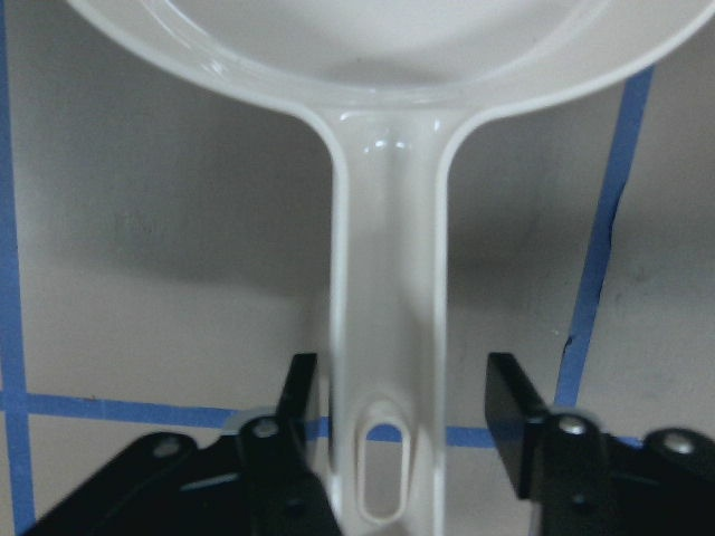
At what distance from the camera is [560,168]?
20.9 centimetres

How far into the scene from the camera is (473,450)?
0.232m

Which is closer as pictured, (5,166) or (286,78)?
(286,78)

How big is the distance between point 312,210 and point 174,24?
0.265 feet

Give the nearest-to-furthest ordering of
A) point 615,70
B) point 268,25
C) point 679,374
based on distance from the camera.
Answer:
point 615,70, point 268,25, point 679,374

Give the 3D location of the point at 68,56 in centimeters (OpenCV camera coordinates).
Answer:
(-11.0, -7.9, 19.3)

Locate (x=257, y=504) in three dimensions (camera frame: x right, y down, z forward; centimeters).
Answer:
(-1.7, 3.9, 8.4)

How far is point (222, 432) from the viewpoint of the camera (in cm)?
10.3

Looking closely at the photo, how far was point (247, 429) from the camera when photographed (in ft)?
0.339

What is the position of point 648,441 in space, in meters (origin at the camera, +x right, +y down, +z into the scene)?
(0.055, 0.034, 0.099)

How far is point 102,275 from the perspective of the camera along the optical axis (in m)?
0.210

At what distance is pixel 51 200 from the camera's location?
0.204 m

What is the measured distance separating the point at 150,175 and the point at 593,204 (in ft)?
0.587

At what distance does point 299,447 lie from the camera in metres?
0.098

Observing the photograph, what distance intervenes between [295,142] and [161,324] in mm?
94

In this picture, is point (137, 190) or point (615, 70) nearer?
point (615, 70)

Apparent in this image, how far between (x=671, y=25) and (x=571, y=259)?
0.097 metres

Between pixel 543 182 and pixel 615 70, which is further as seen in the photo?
pixel 543 182

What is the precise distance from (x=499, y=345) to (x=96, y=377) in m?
0.173

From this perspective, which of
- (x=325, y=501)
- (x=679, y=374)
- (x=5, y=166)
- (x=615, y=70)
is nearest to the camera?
(x=325, y=501)

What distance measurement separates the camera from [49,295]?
211 millimetres

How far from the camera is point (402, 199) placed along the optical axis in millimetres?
154
